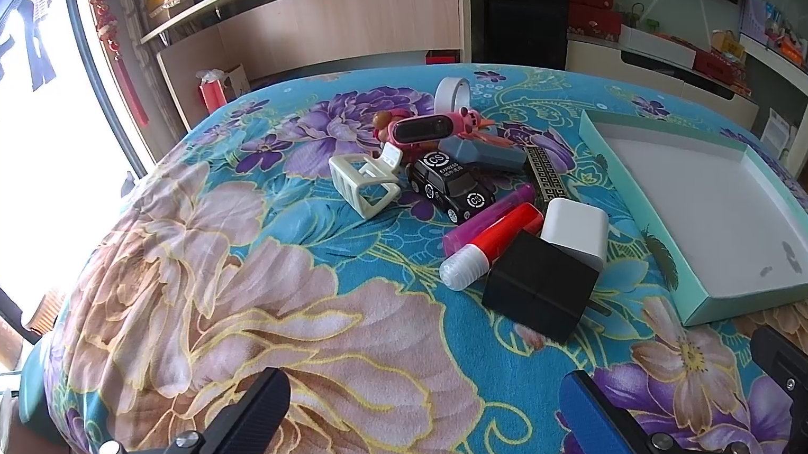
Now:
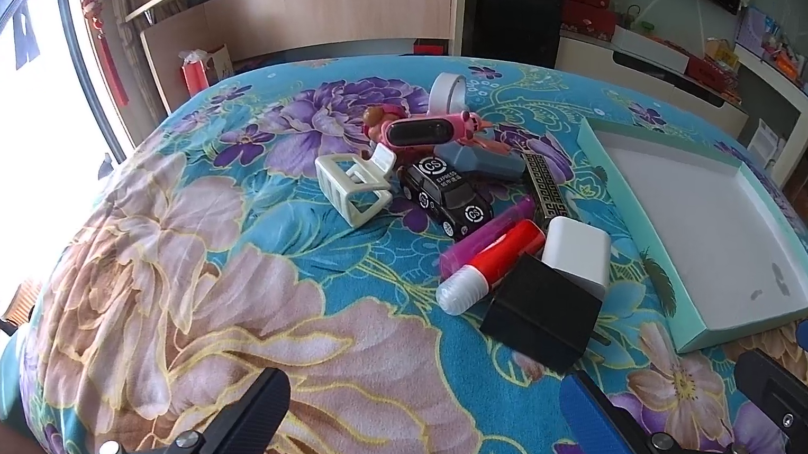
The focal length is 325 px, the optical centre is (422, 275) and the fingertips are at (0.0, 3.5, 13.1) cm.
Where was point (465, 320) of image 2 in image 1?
[467, 295]
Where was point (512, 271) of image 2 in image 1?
[510, 248]
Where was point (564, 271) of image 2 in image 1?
[561, 246]
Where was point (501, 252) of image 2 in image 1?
[501, 232]
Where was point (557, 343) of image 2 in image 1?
[555, 311]
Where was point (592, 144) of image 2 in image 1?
[592, 134]
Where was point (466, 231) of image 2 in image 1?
[468, 216]
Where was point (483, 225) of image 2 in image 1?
[484, 210]
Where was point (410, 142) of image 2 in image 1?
[414, 139]
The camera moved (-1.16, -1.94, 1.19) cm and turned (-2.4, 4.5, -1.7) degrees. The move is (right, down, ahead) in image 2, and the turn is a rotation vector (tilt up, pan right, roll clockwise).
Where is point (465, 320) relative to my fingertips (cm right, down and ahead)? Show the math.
Same point in image 1: (467, 295)
Lens distortion: small
With the camera's turn undone = (467, 295) rotated by (2.4, -4.5, 1.7) degrees = (441, 282)
Disparity in y = 282 - 320 = -38 px
Pixels from centre = 282 - 275 = 7 px
Depth = (focal length · move down - pixels from centre · move ahead) / disparity = (325 · (-1.94) - 7 · 1.19) / (-38) = (-630.5 - 8.33) / (-38) = -638.83 / (-38) = 16.8 cm
Right of the camera = (x - centre x) · depth / focal length = (465 - 422) · 16.8 / 325 = 2.2 cm
Down from the camera = (y - centre y) · depth / focal length = (320 - 275) · 16.8 / 325 = 2.3 cm
Offset = (right, down, depth) - fingertips = (2.2, 2.3, 16.8) - (0.0, 3.5, 13.1) = (2.2, -1.2, 3.7) cm
Between the fingers? no
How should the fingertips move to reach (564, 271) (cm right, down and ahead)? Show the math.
Same point in image 1: (561, 246)
Lens distortion: small
With the camera's turn undone = (561, 246) rotated by (2.4, -4.5, 1.7) degrees = (533, 237)
Disparity in y = 237 - 271 = -34 px
Pixels from centre = 237 - 275 = -38 px
Depth = (focal length · move down - pixels from centre · move ahead) / disparity = (325 · (-1.94) - (-38) · 1.19) / (-34) = (-630.5 - (-45.22)) / (-34) = -585.28 / (-34) = 17.2 cm
Right of the camera ≈ 8.0 cm
Down from the camera ≈ -0.2 cm
Offset = (right, down, depth) - fingertips = (8.0, -0.2, 17.2) - (0.0, 3.5, 13.1) = (8.0, -3.7, 4.1) cm
Between the fingers? no
